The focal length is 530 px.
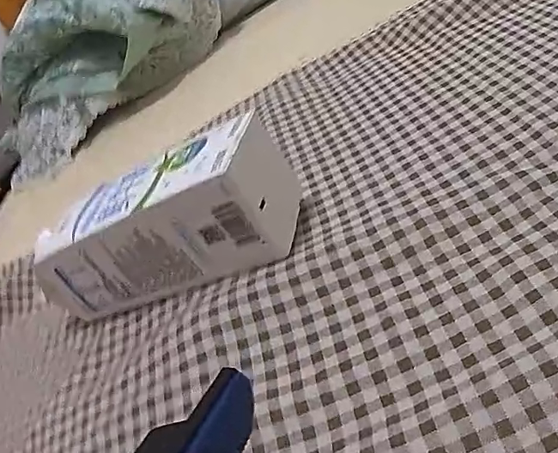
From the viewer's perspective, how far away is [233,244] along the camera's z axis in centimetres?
34.7

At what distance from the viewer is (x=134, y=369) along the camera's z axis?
34.5 centimetres

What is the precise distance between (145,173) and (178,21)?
2.035 feet

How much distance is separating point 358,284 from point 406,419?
0.093m

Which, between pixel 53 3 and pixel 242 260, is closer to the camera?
pixel 242 260

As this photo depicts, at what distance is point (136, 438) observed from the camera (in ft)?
0.966

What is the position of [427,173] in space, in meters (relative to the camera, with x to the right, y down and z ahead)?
(0.094, -0.034, 0.324)

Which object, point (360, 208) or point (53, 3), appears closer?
point (360, 208)

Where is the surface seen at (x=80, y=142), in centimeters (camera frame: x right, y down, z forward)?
(-42.7, -17.1, 105.4)

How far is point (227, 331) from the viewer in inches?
12.45

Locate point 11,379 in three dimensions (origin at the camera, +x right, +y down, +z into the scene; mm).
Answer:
(-265, 139, 447)

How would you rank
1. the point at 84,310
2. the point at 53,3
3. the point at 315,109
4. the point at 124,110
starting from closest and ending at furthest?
the point at 84,310 → the point at 315,109 → the point at 53,3 → the point at 124,110

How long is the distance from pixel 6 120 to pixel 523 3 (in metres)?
1.778

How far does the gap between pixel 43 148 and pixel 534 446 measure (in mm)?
1030

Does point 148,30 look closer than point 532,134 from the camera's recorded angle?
No

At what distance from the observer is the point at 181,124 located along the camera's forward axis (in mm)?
736

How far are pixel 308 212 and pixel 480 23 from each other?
265 millimetres

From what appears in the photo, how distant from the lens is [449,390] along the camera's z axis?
0.674ft

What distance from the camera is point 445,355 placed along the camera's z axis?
220 mm

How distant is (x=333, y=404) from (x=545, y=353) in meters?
0.099

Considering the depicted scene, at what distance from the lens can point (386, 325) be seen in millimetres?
252

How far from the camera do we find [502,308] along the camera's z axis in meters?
0.220

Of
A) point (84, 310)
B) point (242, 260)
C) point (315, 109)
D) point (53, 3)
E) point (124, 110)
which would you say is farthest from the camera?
point (124, 110)
